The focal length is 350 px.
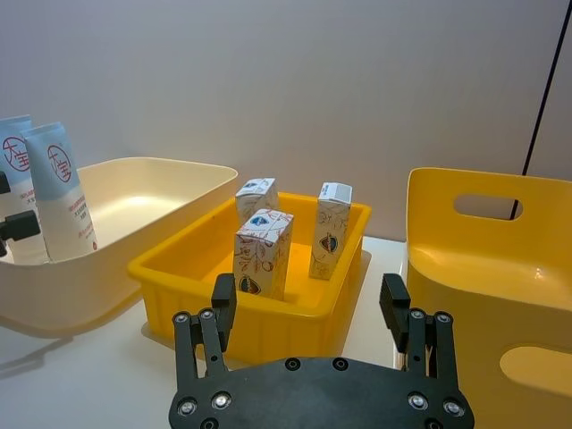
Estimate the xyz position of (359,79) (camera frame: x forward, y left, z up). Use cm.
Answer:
(46.0, -9.5, 17.8)

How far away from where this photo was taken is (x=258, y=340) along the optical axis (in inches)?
10.79

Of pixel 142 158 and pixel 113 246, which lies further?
pixel 142 158

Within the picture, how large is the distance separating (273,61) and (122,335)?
39.2 cm

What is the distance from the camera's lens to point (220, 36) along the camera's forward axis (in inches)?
19.94

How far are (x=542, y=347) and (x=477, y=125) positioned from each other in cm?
31.6

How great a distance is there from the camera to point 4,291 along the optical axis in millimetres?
304

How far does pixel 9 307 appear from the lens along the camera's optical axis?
1.027 ft

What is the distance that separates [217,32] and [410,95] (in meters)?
0.288

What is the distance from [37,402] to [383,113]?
1.526 ft

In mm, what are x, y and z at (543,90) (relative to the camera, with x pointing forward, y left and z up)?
(396, -292, 141)

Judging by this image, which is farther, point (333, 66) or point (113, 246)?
point (333, 66)

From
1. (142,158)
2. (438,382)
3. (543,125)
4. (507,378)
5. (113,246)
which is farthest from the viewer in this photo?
(142,158)

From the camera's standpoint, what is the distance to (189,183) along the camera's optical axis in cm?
60.8

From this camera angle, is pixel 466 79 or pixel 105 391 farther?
pixel 466 79

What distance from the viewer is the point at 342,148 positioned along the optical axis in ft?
1.646

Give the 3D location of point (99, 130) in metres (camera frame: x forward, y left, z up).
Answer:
(0.658, 0.355, 0.160)

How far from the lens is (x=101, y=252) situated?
1.029ft

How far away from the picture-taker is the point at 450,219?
1.519 feet

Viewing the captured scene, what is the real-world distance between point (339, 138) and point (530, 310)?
35.7cm

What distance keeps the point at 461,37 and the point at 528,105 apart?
0.365 ft

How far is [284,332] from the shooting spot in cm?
26.0

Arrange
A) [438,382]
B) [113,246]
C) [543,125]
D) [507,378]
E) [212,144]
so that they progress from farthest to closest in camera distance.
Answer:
1. [212,144]
2. [543,125]
3. [113,246]
4. [507,378]
5. [438,382]
